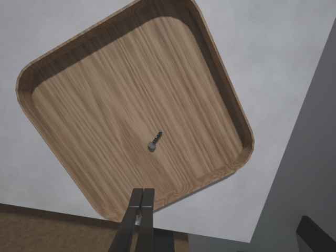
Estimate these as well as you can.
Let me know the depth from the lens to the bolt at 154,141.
Roughly 26.5 cm
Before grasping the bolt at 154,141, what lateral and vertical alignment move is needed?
Right: 0.4 cm, up: 1.4 cm
